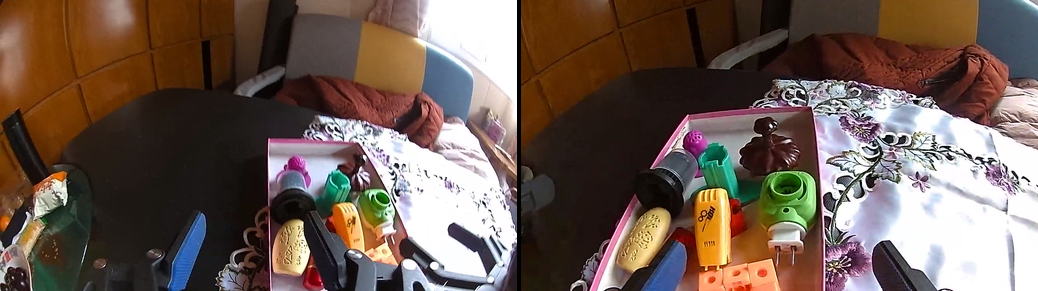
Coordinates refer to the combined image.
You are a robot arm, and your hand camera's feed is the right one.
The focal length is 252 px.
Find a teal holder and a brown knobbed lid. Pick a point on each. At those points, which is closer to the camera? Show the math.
Teal holder: at (720, 170), depth ~ 21.9 cm
Brown knobbed lid: at (768, 149), depth ~ 25.7 cm
Compare the depths: 21.9 < 25.7
Answer: teal holder
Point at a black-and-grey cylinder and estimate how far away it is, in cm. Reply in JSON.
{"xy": [662, 187], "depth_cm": 22.5}
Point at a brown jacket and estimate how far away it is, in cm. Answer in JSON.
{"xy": [903, 65], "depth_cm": 61.2}
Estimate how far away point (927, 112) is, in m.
0.371
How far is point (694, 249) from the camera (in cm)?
21.0
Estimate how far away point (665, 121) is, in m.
0.414
